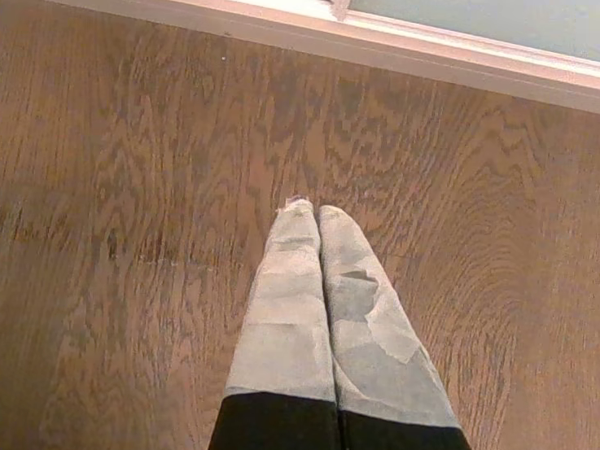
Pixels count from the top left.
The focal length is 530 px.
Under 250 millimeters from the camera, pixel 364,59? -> No
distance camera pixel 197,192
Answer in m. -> ~0.594 meters
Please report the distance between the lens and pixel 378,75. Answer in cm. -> ~63.1 centimeters
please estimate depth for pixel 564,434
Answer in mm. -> ~615 millimeters
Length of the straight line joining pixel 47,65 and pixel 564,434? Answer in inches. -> ~29.0 inches
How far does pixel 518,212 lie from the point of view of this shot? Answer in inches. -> ~24.9 inches
